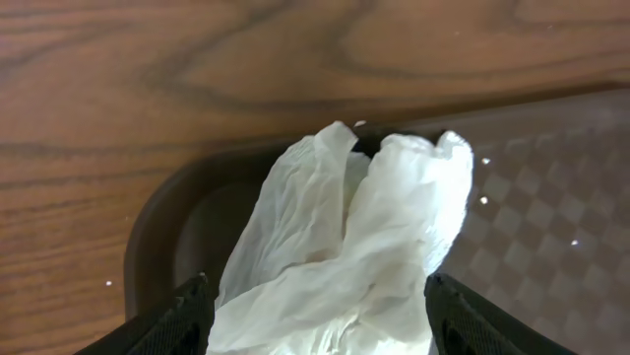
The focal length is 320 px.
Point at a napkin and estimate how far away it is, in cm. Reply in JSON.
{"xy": [345, 248], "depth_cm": 12.0}
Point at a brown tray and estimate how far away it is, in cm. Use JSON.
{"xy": [551, 198], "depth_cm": 16.4}
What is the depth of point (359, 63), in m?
0.181
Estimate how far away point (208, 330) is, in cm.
9.5
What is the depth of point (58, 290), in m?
0.148
